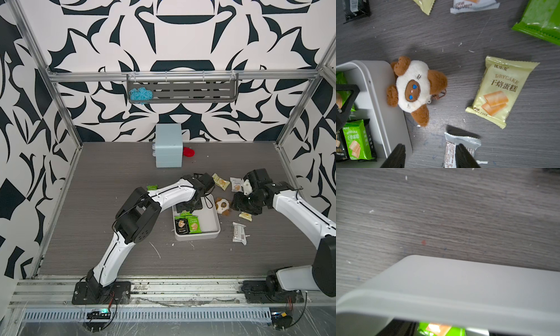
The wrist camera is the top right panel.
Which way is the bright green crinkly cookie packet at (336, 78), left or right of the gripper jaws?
left

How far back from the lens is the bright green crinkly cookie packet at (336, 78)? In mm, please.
201 millimetres

